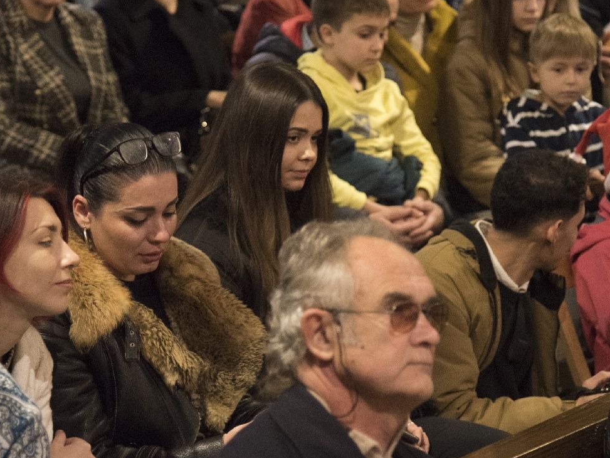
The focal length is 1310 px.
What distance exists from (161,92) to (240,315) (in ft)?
6.85

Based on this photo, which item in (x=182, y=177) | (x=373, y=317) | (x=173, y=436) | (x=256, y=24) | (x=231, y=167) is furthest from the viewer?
(x=256, y=24)

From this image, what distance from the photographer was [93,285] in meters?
2.68

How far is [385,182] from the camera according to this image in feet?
14.3

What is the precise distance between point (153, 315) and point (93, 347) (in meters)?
0.17

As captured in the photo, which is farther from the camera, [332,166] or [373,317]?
[332,166]

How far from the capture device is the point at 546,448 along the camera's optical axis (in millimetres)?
2660

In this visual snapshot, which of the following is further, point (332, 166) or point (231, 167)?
point (332, 166)

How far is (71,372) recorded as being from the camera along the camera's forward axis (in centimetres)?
264

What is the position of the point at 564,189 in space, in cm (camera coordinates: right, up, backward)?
(67, 10, -334)

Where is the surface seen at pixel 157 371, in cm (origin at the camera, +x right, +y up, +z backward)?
(-30, -29, -272)

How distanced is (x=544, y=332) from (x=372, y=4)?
4.39ft

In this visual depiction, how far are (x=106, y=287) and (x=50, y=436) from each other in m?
0.34

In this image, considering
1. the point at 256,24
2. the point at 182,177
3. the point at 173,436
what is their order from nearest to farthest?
the point at 173,436
the point at 182,177
the point at 256,24

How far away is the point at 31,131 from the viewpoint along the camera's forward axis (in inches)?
167

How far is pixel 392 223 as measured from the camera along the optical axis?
4.21 meters

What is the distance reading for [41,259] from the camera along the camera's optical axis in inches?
97.3

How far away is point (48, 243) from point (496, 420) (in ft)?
4.11

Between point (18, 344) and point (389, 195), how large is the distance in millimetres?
2052

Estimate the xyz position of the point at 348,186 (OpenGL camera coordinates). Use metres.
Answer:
(0.14, 0.14, -4.17)

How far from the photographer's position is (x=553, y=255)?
338 cm

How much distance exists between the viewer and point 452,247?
3345 millimetres
